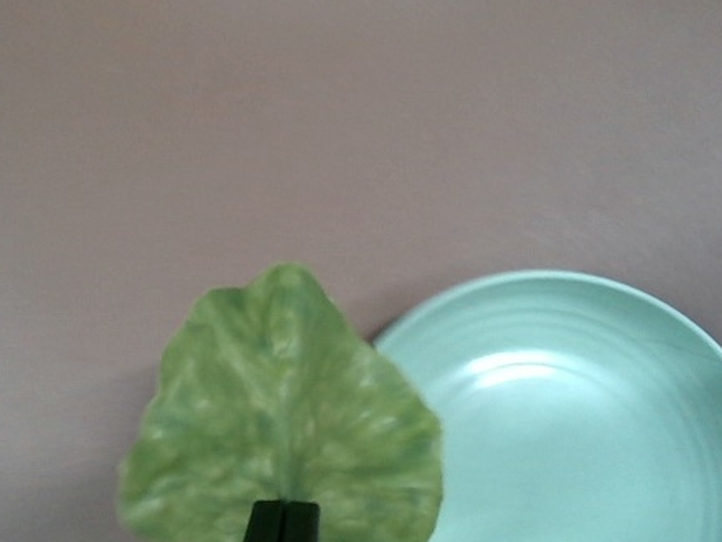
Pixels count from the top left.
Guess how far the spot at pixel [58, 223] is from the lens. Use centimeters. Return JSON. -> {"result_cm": 28.0}
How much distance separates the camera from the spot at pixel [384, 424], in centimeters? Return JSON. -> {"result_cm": 18.2}
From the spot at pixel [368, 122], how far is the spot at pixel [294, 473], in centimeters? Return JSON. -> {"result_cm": 17.8}
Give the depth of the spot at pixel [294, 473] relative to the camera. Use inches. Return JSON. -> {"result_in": 6.8}
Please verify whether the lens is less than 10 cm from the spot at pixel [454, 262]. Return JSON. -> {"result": false}
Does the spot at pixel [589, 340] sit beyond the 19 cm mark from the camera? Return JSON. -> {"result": true}
